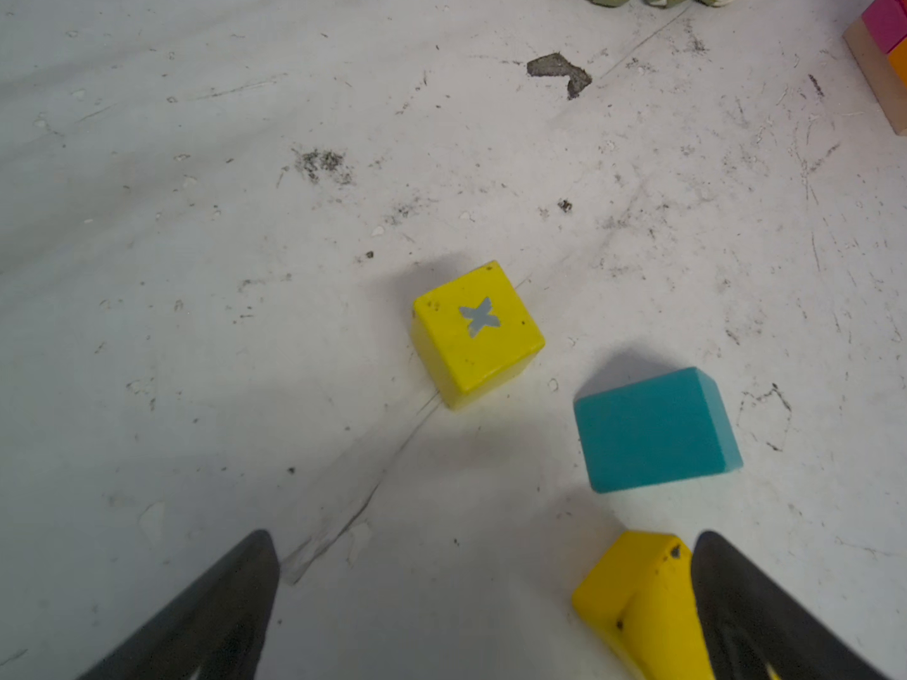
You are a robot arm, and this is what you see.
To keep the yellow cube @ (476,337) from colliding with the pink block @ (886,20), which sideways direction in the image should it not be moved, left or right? right
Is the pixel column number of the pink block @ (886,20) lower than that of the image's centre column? no
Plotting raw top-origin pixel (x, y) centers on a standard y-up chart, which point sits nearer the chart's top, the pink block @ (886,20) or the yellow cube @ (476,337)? the yellow cube
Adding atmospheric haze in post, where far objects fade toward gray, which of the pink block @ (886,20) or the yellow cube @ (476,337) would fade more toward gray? the pink block
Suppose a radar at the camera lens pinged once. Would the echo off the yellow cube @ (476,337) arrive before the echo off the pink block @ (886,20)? yes
